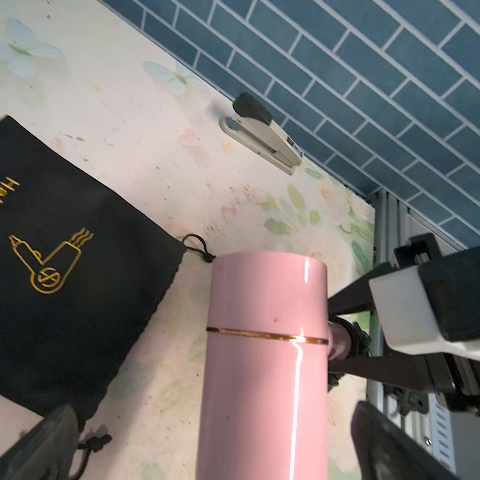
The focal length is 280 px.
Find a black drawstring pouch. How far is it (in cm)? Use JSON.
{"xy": [0, 261], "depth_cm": 25.4}
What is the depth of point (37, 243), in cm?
27.0
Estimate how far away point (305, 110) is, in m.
0.570
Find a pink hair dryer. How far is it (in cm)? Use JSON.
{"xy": [273, 341], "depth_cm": 14.0}
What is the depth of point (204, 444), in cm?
14.8
